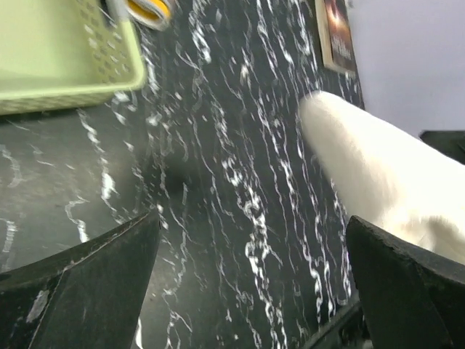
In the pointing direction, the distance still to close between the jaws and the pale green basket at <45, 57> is 21.1 cm.
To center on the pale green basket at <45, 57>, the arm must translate left.
